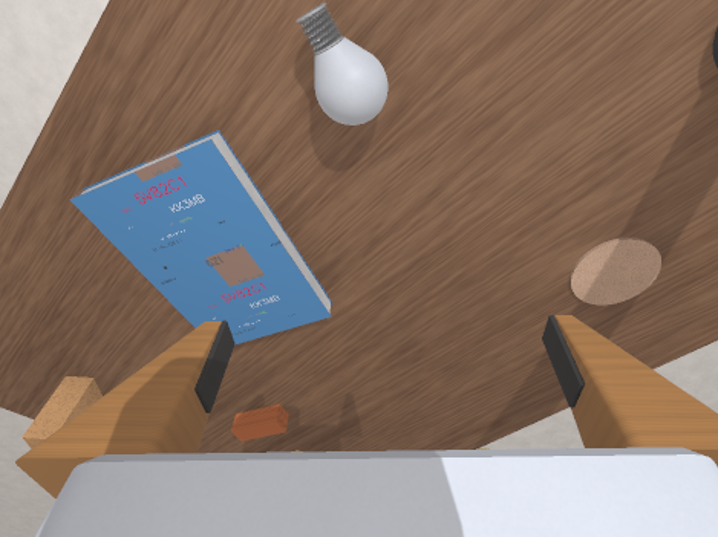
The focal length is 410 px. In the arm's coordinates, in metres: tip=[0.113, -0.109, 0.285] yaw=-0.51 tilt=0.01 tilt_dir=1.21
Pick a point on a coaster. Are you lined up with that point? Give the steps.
Coaster: at (616, 271)
Going straight down, the gripper lands at: (383, 98)
Gap right in the picture ≈ 0.263 m
Gap up in the picture ≈ -0.213 m
Picture right, in the arm's axes = (cos(yaw), sin(yaw)) = (cos(-0.51), sin(-0.51)) = (0.873, -0.488)
Picture up, in the arm's axes = (-sin(yaw), cos(yaw)) = (0.488, 0.873)
Move = gap right × picture right + gap up × picture up = 0.263 × (0.873, -0.488) + (-0.213) × (0.488, 0.873) = (0.126, -0.314) m
New position = tip + move = (0.113, -0.109) + (0.126, -0.314) = (0.239, -0.423) m
Length of the move = √(0.126² + (-0.314)²) = 0.338 m
Lined up (within 0.02 m)? 0.338 ≥ 0.02, so no
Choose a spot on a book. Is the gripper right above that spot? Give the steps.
Book: at (207, 240)
Going straight down, the gripper lands at: (383, 98)
Gap right in the picture ≈ -0.183 m
Gap up in the picture ≈ -0.147 m
Picture right, in the arm's axes = (cos(yaw), sin(yaw)) = (cos(-0.51), sin(-0.51)) = (0.873, -0.488)
Picture up, in the arm's axes = (-sin(yaw), cos(yaw)) = (0.488, 0.873)
Move = gap right × picture right + gap up × picture up = -0.183 × (0.873, -0.488) + (-0.147) × (0.488, 0.873) = (-0.231, -0.039) m
New position = tip + move = (0.113, -0.109) + (-0.231, -0.039) = (-0.118, -0.148) m
Length of the move = √((-0.231)² + (-0.039)²) = 0.234 m
Lined up (within 0.02 m)? 0.234 ≥ 0.02, so no
